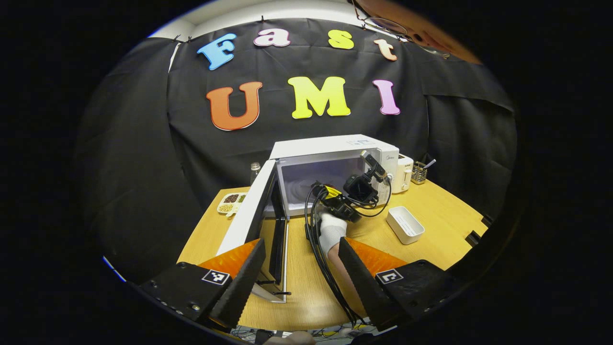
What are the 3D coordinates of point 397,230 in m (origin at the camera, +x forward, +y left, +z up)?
(0.354, -0.267, -0.180)

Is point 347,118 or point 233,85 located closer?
point 233,85

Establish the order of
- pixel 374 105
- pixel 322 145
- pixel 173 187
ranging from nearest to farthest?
1. pixel 322 145
2. pixel 173 187
3. pixel 374 105

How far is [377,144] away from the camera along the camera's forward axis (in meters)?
0.453

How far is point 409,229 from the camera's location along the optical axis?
35.9 cm

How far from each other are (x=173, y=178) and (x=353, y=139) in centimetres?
90.4

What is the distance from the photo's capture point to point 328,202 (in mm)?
317

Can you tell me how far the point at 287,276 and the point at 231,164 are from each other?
678 mm

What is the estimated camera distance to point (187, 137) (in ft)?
2.047

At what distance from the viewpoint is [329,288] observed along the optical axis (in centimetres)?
24.5

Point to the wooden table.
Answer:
[441, 212]

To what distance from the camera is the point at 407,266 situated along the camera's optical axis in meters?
0.068

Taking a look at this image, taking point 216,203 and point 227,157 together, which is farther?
point 227,157

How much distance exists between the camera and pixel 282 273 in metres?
0.294

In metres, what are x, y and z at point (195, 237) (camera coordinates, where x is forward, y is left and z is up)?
(0.394, 0.384, -0.247)

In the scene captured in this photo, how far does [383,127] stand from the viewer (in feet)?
2.791

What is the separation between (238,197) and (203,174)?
1.031 feet

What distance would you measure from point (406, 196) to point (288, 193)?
49.2 centimetres
